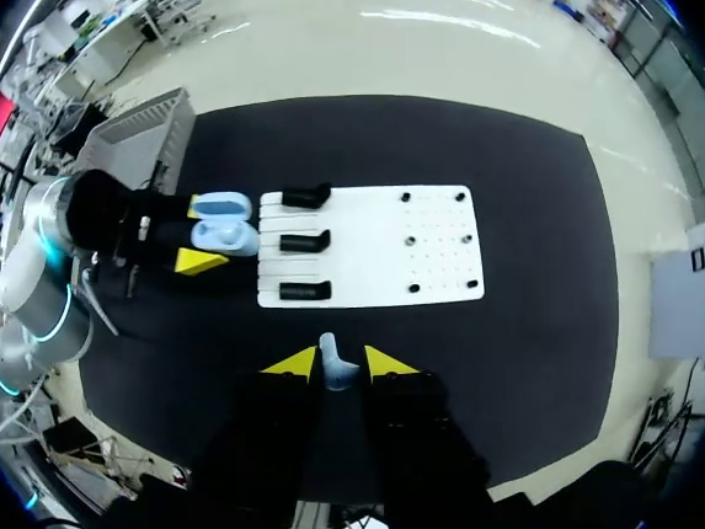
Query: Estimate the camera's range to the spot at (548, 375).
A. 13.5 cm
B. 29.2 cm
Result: B
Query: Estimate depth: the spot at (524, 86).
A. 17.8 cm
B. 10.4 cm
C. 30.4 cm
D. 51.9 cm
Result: C
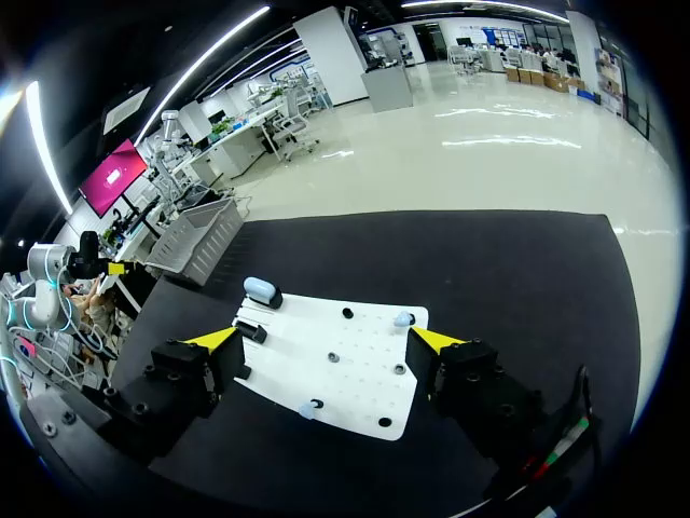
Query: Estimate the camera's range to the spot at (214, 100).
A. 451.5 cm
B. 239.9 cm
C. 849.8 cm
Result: A
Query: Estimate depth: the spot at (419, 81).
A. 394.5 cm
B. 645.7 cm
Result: A
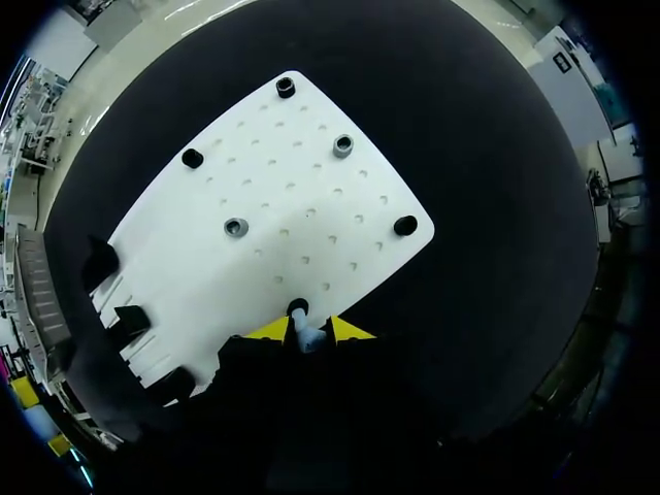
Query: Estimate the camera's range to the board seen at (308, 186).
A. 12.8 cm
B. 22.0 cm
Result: A
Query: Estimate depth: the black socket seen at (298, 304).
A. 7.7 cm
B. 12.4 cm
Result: B
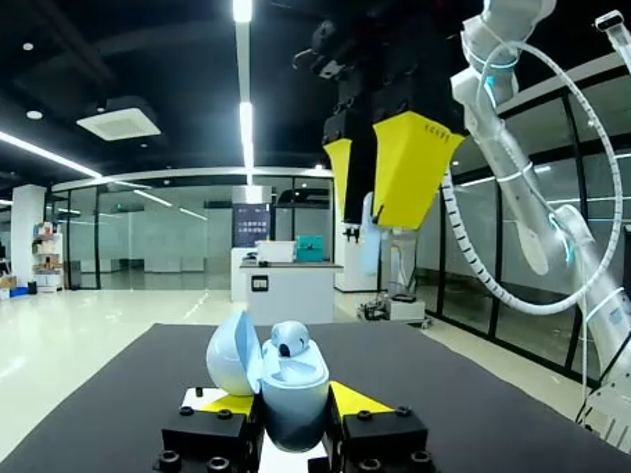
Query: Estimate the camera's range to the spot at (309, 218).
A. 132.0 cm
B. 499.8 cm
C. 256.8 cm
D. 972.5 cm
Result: B
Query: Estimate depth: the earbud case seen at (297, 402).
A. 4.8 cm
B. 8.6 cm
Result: B
